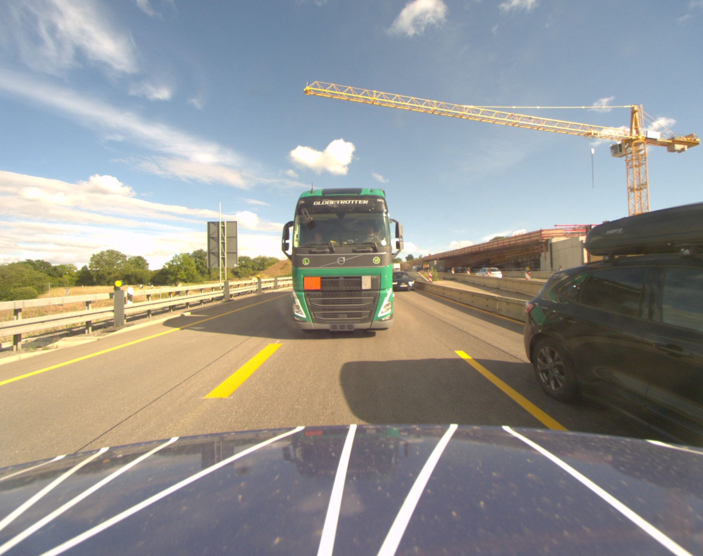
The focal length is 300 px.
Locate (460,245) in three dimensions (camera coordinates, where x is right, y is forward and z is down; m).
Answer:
(24.63, 67.10, -7.30)

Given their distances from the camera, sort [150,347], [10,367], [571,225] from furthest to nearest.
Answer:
[571,225]
[150,347]
[10,367]

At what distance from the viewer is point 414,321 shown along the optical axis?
9666mm

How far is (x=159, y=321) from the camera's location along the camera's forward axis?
11148mm

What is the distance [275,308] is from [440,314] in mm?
7759

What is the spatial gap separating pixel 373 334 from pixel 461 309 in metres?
5.87

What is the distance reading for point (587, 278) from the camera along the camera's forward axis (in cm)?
317

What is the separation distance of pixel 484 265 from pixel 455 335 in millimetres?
61603

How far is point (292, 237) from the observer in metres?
6.95

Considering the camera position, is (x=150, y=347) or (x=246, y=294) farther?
(x=246, y=294)

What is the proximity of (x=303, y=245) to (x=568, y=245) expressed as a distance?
588 cm

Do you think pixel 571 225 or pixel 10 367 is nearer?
pixel 10 367

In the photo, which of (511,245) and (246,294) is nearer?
(246,294)

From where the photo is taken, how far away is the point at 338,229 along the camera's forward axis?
8219 mm

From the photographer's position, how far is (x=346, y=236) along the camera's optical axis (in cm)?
878

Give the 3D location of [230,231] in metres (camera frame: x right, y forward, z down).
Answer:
(-7.93, 19.48, -3.05)

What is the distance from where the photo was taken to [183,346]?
7.36 meters

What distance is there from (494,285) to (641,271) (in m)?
21.1

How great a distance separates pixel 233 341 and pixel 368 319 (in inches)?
143

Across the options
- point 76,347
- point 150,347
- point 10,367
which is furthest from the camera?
point 76,347

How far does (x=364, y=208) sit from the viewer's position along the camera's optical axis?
6804 millimetres

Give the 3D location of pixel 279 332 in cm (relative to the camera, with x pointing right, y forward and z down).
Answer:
(-210, 860, 157)

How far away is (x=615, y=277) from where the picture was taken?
9.04 feet
